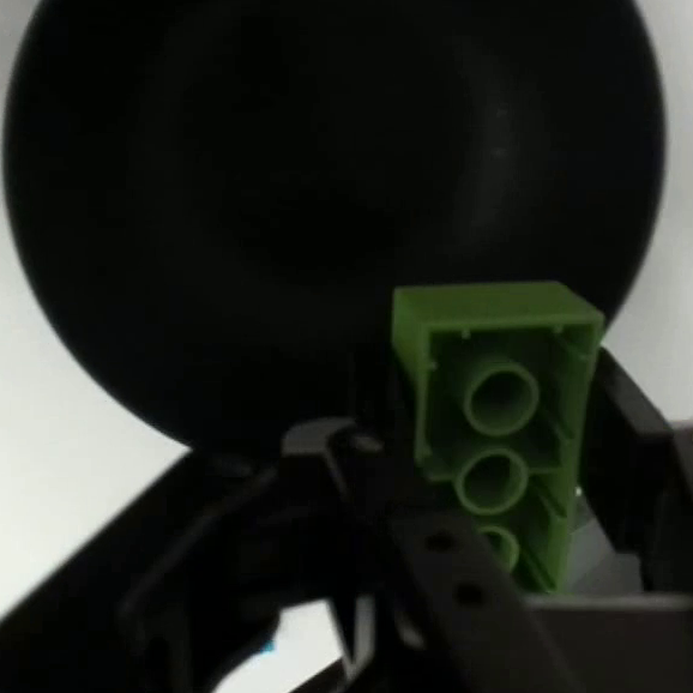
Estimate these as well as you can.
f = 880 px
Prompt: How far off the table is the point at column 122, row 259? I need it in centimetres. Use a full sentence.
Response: Measured up from the table, the point at column 122, row 259 is at 3.4 cm.

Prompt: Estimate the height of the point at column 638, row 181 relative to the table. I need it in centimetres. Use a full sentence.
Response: Relative to the table, the height of the point at column 638, row 181 is 6.1 cm.

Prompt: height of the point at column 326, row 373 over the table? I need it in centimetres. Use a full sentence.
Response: The point at column 326, row 373 is 3.2 cm above the table.

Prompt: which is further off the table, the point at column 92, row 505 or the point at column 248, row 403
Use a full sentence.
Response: The one that's higher is the point at column 248, row 403.

